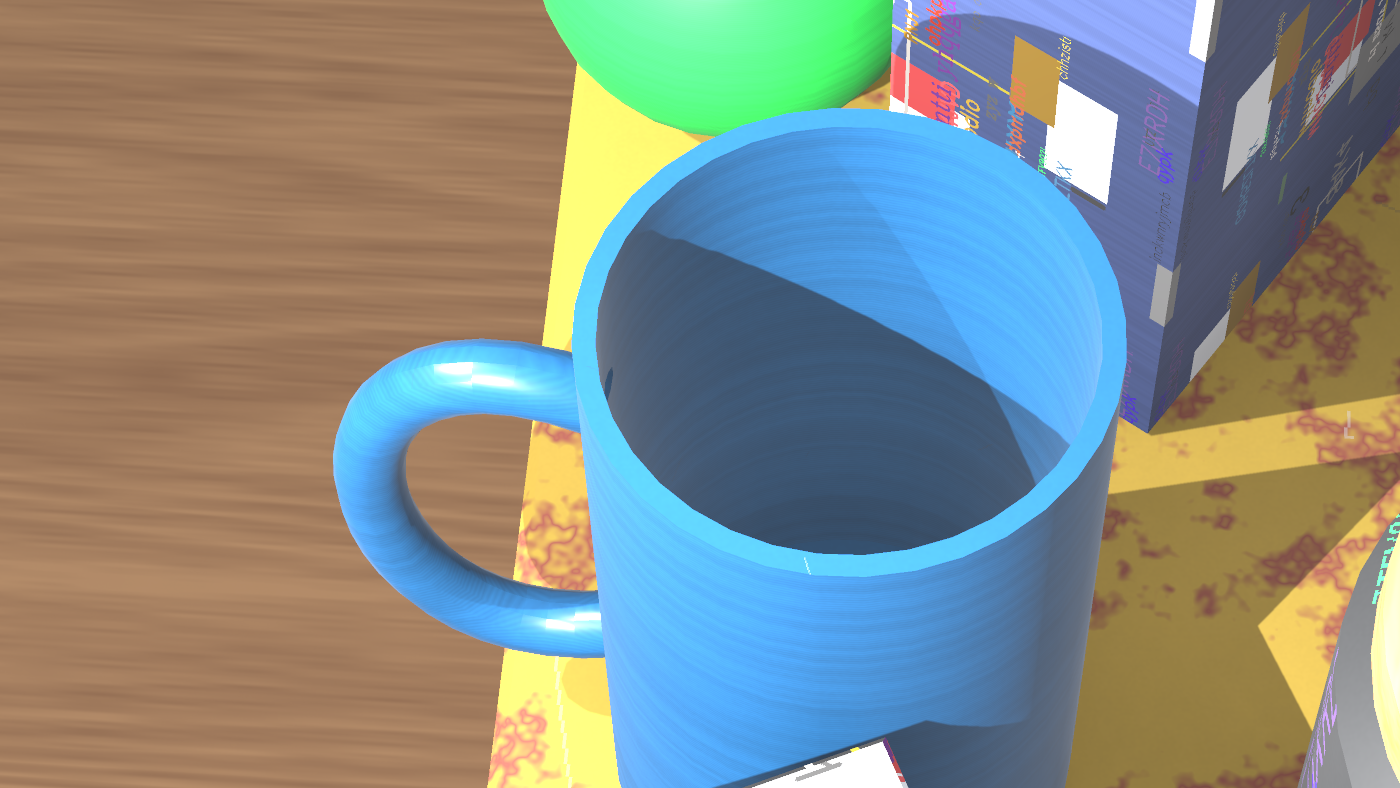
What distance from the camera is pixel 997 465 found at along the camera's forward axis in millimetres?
519

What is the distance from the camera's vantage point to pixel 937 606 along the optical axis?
0.439 metres

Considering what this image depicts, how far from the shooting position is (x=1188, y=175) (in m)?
0.509

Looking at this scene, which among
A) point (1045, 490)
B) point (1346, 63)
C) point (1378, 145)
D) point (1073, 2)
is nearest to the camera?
point (1045, 490)

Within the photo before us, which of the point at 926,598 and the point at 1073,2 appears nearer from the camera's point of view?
the point at 926,598

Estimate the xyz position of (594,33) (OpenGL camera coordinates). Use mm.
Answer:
(-17, 57, -567)

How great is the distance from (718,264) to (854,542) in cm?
8.8

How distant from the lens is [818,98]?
0.571 m

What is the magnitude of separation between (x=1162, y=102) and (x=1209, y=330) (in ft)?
0.250

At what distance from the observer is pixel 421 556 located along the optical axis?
1.670 feet

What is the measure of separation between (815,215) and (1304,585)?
12.1cm

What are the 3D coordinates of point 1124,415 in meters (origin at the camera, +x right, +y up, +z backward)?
(0.068, -0.003, -0.571)

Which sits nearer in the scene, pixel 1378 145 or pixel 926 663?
pixel 926 663

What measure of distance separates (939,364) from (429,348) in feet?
0.260

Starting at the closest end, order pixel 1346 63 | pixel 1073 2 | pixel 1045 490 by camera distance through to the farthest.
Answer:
1. pixel 1045 490
2. pixel 1073 2
3. pixel 1346 63

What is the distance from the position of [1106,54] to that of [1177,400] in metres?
0.091

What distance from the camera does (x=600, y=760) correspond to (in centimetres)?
54.4

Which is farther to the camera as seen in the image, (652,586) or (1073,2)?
(1073,2)

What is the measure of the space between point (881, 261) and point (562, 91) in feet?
3.212

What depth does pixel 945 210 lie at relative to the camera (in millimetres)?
475

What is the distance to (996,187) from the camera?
46.4 centimetres

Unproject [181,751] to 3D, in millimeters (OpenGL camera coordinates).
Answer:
(-190, -131, -1309)

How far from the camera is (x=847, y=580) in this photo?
1.412 feet
